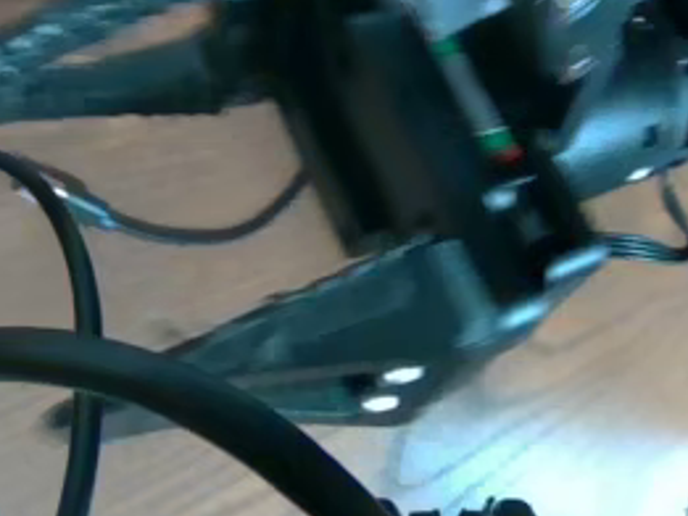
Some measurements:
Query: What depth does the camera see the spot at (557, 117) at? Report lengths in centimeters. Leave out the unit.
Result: 16.7
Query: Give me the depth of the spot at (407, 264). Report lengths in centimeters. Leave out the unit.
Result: 15.3
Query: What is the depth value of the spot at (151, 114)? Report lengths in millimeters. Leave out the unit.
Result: 222
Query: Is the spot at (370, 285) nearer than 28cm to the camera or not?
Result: Yes.
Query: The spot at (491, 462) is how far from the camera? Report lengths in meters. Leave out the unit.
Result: 0.544
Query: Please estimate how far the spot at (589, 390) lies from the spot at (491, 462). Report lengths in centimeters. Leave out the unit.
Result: 15.2
